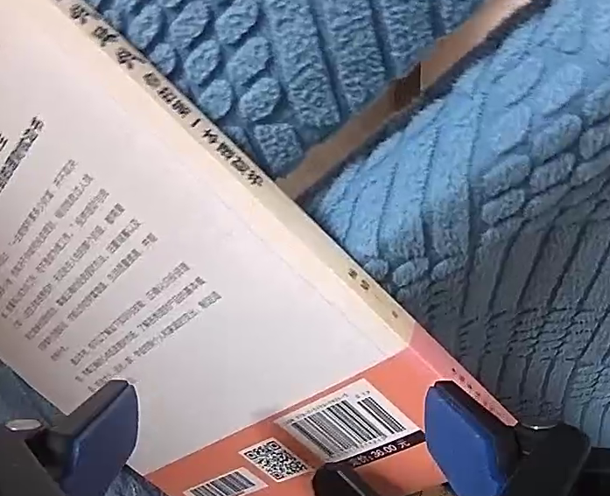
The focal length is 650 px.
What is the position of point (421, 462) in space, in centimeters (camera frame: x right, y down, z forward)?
(3.8, 7.1, 20.9)

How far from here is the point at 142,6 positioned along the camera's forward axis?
0.159m

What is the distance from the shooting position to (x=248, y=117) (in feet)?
0.568

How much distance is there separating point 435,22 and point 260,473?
172 millimetres

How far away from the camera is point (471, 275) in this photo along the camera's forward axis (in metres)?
0.201

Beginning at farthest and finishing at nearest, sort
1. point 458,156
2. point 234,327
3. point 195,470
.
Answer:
point 195,470
point 234,327
point 458,156

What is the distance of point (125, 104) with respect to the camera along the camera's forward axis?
0.531ft

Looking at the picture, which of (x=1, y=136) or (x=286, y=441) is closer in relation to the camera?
(x=1, y=136)

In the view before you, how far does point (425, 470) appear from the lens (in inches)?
8.32

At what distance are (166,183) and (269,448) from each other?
0.349ft

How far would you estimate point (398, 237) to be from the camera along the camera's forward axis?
177 millimetres

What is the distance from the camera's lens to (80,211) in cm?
18.8

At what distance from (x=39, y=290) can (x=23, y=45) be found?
89 mm

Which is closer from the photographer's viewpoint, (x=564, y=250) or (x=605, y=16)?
(x=605, y=16)

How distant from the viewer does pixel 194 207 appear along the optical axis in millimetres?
175

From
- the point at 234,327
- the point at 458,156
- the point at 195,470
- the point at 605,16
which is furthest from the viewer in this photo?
the point at 195,470

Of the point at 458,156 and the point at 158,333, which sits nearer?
the point at 458,156

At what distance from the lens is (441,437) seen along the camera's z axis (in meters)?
0.134

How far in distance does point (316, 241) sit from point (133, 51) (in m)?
0.069

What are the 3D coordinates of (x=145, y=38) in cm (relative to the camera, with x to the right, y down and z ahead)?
(-4.1, -5.4, 16.4)

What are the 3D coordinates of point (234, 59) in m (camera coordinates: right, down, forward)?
(-0.018, -0.048, 0.162)

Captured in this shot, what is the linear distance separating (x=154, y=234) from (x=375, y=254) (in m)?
0.062
